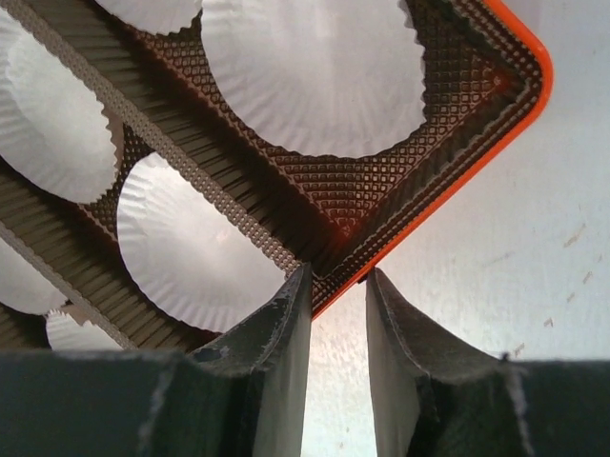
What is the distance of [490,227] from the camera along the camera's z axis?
16.7 centimetres

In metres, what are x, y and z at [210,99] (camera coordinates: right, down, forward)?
(-0.039, -0.054, 0.175)

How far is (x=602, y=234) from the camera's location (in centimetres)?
15.1

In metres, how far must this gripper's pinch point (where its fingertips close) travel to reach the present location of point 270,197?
0.044

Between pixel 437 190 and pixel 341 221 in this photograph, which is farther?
pixel 341 221

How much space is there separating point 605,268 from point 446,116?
9.2 cm

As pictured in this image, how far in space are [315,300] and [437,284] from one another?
0.066m

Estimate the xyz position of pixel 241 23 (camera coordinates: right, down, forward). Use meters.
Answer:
(-0.023, -0.074, 0.151)

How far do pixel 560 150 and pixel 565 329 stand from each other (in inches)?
3.16

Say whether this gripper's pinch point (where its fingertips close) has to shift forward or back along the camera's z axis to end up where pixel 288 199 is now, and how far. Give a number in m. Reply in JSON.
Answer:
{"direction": "forward", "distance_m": 0.024}

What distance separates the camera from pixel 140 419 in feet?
0.105

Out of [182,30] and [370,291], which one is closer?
[370,291]

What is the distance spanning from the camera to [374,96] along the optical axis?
14.6 centimetres

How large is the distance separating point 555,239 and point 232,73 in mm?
144

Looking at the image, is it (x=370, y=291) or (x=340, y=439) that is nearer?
(x=370, y=291)

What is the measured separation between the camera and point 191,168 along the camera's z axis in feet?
0.528

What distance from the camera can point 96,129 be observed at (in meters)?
0.197

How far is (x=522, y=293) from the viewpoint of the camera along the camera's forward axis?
172mm

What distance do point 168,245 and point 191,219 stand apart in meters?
0.018

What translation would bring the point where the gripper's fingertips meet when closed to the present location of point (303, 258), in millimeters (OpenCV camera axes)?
(-13, -5, 12)

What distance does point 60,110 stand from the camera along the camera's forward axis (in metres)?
0.200

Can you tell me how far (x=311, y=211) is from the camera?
0.577 feet

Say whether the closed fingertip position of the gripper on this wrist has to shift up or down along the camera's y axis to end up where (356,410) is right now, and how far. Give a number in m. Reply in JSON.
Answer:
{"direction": "down", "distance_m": 0.088}

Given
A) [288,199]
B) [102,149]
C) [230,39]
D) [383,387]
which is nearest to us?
[383,387]

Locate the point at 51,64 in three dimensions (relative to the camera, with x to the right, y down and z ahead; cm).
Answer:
(-11.2, -7.3, 19.2)

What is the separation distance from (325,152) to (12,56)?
15.3 cm

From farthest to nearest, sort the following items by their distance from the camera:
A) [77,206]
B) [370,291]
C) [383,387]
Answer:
1. [77,206]
2. [370,291]
3. [383,387]
